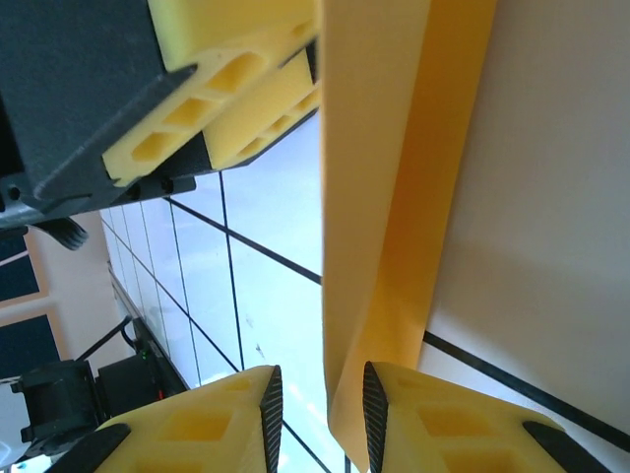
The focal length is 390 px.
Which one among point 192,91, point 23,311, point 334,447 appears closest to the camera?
point 192,91

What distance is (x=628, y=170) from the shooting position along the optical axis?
2.60 inches

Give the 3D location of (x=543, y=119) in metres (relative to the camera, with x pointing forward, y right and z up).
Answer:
(0.075, 0.045, 0.024)

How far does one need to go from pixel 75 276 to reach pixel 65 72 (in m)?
0.730

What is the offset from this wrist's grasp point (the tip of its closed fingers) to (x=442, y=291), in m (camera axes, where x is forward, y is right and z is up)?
(0.012, 0.032, 0.021)

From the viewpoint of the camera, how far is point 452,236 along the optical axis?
98mm

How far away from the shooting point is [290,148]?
0.146 m

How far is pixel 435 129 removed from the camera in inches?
3.55

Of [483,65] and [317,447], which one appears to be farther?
[317,447]

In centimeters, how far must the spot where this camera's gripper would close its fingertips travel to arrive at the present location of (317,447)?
11.5

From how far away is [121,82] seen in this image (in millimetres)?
59

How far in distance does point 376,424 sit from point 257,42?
0.078 meters

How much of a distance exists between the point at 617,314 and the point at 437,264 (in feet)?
0.130

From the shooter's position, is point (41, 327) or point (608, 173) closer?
point (608, 173)

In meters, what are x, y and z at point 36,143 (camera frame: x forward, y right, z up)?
(0.065, -0.047, 0.016)

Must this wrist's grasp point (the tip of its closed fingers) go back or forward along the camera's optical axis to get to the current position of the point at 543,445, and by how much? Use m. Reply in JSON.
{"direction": "back", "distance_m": 0.037}

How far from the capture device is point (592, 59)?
6.7 cm

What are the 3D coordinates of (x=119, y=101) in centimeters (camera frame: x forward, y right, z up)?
(5.9, -3.0, 2.1)

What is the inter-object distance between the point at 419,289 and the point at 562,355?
0.036 meters

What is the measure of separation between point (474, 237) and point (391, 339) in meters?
0.040

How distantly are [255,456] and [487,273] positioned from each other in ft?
0.213

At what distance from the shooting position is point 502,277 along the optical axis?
0.294 ft

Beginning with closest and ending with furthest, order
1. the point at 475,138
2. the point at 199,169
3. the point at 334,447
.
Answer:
the point at 475,138, the point at 199,169, the point at 334,447

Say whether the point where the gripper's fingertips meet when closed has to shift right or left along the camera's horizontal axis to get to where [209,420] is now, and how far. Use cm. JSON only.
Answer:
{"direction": "left", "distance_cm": 2.1}

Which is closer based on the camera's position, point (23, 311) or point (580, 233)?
point (580, 233)

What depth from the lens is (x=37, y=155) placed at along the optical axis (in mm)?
65

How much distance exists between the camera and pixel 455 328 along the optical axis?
0.341ft
